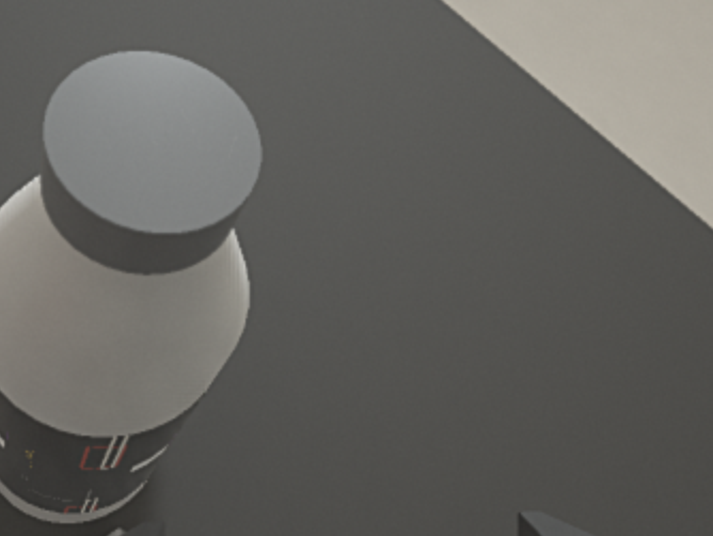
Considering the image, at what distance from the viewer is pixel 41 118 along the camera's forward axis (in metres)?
0.284

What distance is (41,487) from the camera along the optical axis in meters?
0.197

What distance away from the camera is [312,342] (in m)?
0.285

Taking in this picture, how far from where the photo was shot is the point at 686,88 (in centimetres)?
188.7

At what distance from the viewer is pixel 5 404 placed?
157 mm

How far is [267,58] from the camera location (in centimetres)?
33.3

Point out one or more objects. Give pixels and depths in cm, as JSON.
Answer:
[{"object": "bottle", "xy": [112, 312], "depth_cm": 12.7}]

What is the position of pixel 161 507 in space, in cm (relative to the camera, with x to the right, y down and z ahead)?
(-5.8, 7.0, 24.4)

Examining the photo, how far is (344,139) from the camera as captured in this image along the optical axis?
0.329m

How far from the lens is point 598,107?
69.13 inches
